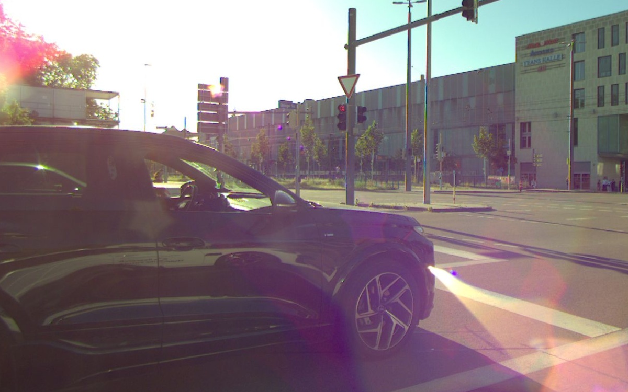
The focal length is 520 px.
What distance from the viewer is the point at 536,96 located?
229 feet

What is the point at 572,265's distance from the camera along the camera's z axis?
7.64m

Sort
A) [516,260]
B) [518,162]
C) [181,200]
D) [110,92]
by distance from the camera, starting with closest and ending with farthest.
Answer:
[181,200] → [516,260] → [110,92] → [518,162]

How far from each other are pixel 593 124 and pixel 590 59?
799cm

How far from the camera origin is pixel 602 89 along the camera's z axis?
62534 mm

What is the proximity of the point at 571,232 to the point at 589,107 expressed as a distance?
60.8m

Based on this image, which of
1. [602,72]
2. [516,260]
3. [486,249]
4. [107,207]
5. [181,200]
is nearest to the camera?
[107,207]

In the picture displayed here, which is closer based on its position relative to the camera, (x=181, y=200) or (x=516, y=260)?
(x=181, y=200)

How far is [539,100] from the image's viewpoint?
69320 millimetres

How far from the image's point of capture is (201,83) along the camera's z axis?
32.5m

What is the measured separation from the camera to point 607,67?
2430 inches

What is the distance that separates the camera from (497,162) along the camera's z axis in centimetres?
7106

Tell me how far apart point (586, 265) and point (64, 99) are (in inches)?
1832

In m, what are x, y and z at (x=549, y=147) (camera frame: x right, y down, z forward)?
(31.80, -6.28, 68.46)

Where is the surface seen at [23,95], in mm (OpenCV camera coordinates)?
(-24473, -8144, 43584)

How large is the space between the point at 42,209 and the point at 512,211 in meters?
15.6

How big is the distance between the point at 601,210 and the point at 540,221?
5733 millimetres

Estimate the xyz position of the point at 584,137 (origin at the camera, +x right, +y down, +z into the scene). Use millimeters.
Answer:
(34487, -7214, 64584)

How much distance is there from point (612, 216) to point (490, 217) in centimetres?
435

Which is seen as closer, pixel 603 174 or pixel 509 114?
pixel 603 174

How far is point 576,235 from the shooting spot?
10.7 metres

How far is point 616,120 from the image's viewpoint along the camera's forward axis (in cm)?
6186

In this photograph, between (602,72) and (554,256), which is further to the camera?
(602,72)
